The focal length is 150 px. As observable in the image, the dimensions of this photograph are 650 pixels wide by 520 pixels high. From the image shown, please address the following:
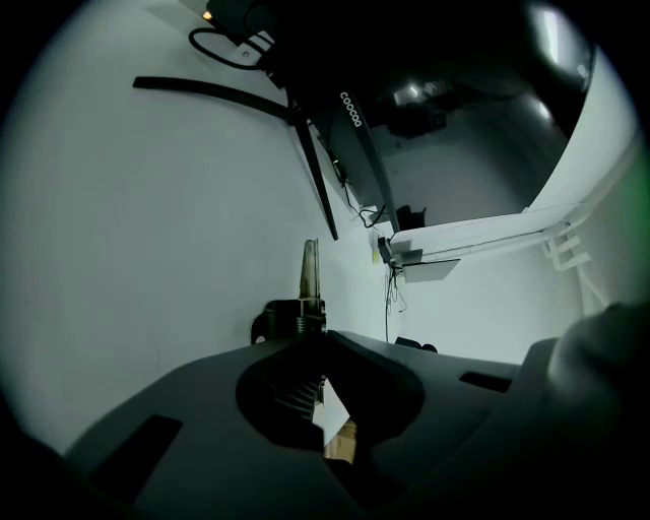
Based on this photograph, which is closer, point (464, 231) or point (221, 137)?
point (221, 137)

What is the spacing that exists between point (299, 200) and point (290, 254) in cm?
8.1

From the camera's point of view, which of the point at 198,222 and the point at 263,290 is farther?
the point at 263,290

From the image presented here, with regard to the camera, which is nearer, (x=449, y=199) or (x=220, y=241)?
(x=220, y=241)

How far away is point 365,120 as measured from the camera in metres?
0.137

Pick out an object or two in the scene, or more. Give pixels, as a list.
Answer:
- metal clip [308, 280]

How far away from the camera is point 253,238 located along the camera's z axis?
13.0 centimetres

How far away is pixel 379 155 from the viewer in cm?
18.1

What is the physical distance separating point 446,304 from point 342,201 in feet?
5.533

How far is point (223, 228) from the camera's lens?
0.105 m

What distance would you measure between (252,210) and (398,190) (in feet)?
0.777

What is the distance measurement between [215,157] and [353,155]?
0.314 m

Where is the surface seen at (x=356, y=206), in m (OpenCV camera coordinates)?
(0.114, -0.180, 0.503)

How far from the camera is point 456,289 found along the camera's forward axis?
1.302 metres

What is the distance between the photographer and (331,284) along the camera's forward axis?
253 millimetres

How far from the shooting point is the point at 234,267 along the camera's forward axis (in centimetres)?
11.0

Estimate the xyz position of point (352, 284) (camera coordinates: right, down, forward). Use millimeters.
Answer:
(67, 59, 345)

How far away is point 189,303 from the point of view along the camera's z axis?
0.254 feet
